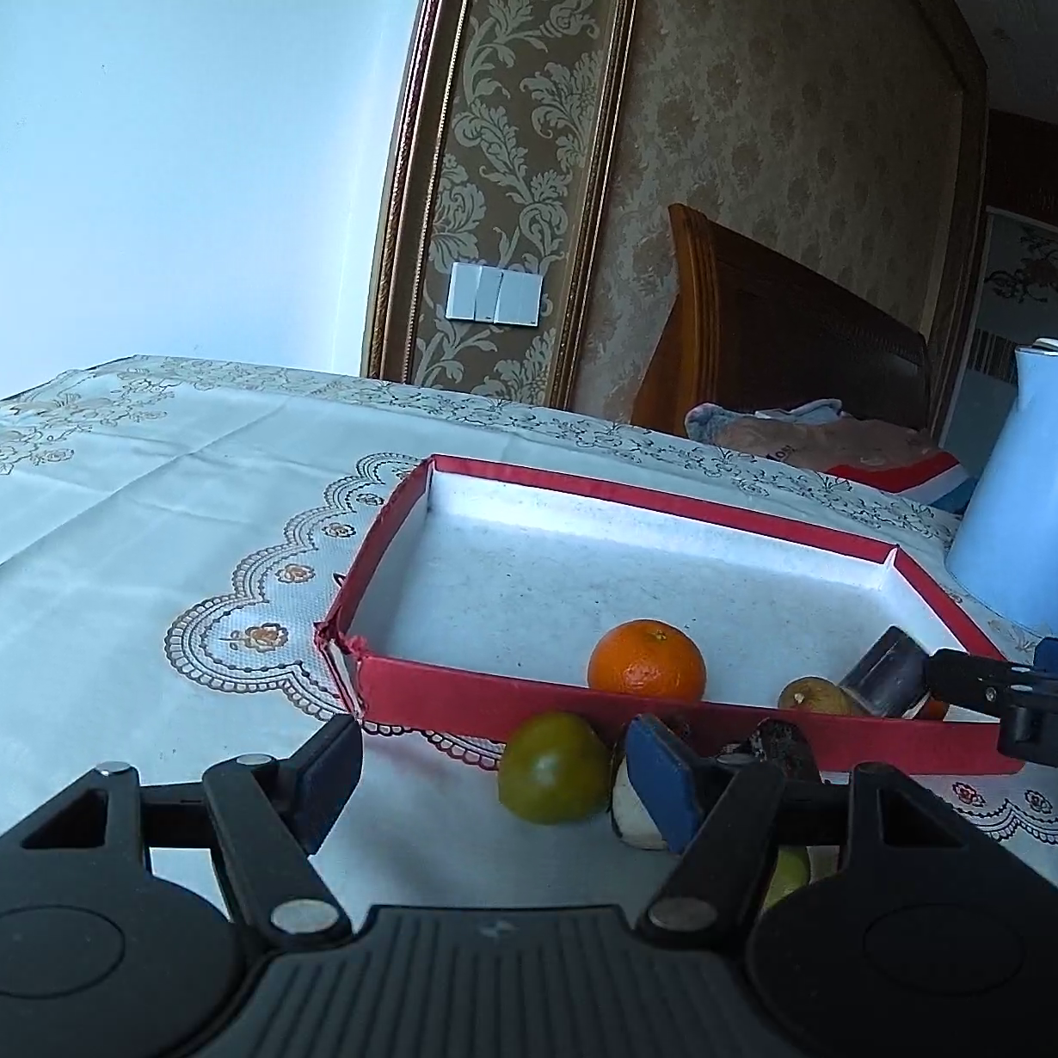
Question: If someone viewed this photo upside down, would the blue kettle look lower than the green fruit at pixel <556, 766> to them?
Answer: yes

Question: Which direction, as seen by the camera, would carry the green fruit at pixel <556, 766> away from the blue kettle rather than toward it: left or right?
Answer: left

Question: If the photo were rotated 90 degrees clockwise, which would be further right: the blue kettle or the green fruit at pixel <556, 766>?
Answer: the blue kettle

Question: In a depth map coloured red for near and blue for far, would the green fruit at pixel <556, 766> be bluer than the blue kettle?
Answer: no

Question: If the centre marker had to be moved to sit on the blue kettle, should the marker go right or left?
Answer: right

